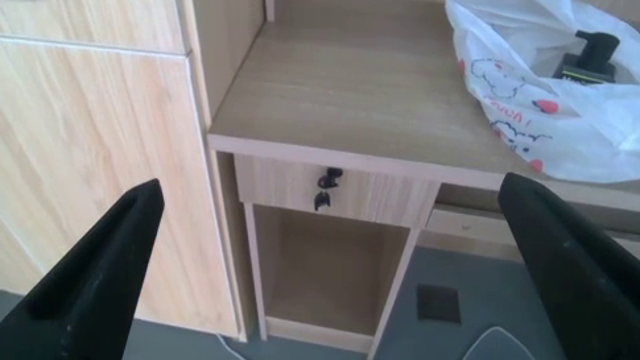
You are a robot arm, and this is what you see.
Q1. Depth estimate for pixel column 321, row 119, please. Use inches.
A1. 23.6 in

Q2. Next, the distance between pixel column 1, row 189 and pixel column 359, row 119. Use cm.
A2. 60.2 cm

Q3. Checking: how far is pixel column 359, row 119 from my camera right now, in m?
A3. 0.606 m

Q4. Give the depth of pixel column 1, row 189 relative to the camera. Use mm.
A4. 689 mm

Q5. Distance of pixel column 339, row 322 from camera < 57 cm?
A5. nope

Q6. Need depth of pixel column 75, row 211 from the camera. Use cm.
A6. 70.5 cm

